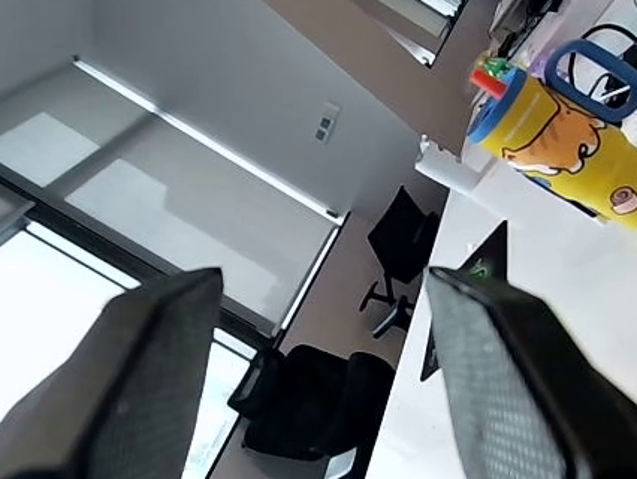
Q: Pixel [115, 313] is how far from pixel [527, 147]? (Unit: meters) A rough figure will do. Number only.
A: 0.47
Q: What is the depth value of pixel [115, 313]? (Unit: meters) A rough figure will do. Number only.
A: 0.07
Q: Is pixel [483, 72] or pixel [136, 437] the nearer one?
A: pixel [136, 437]
Q: I need to know which of pixel [449, 330] and pixel [527, 147] is farther from the camera.
A: pixel [527, 147]
Q: Distance of pixel [142, 324] from the lens? (Unit: meters) A rough figure will do. Number only.
A: 0.07
Q: Distance of pixel [449, 330] relative to pixel [449, 280]? (Unit: meters) A rough figure will do. Number only.
A: 0.01
Q: What depth would a depth sensor at the camera report for pixel [449, 280]? (Unit: meters) A rough figure will do. Number only.
A: 0.09
Q: For the log: distance between pixel [483, 72] and pixel [136, 437]? (Unit: meters) A rough figure will do. Number only.
A: 0.48
